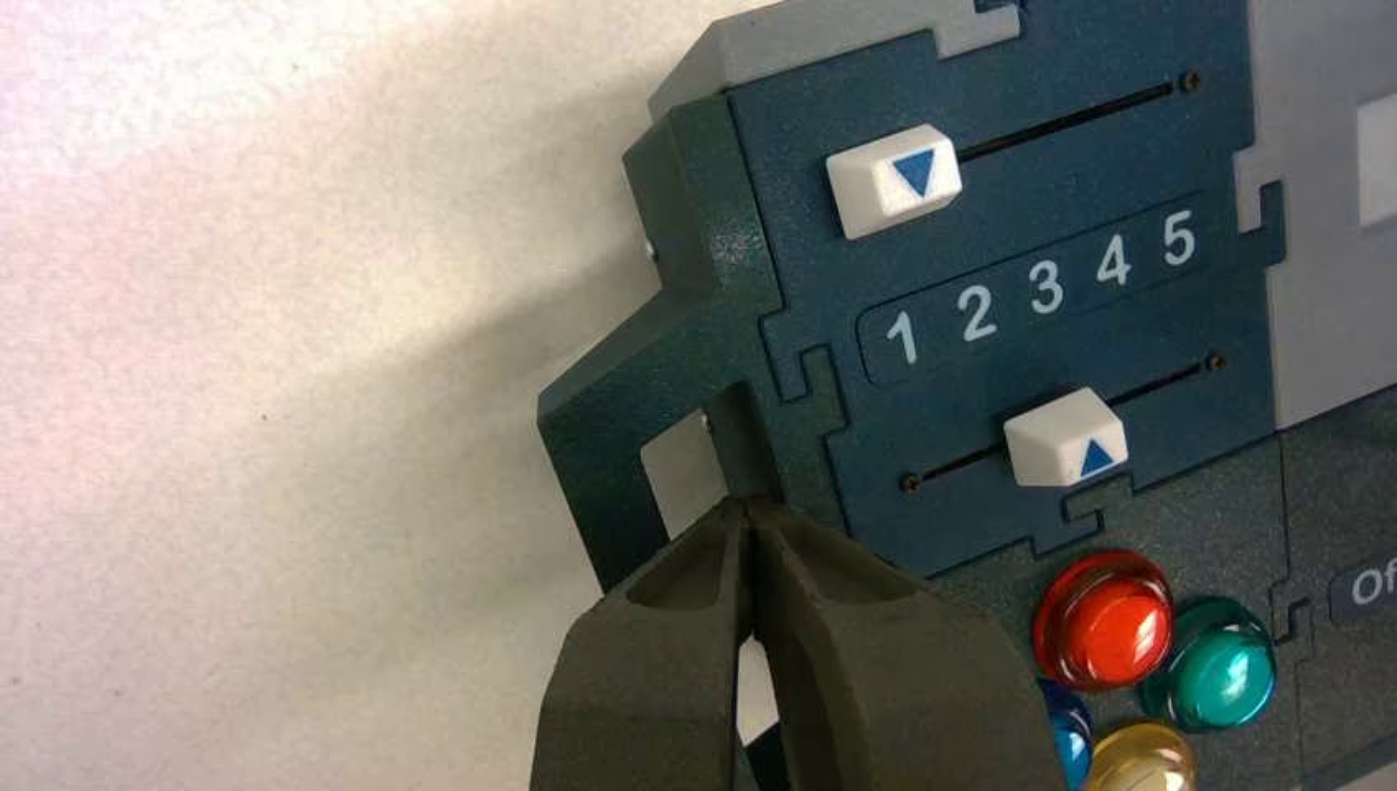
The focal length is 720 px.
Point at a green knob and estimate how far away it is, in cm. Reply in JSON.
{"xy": [1210, 688], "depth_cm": 15.8}
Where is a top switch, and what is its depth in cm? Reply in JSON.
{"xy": [895, 177], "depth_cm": 11.1}
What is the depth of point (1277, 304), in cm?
14.9
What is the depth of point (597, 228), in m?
0.202
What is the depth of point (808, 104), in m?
0.120
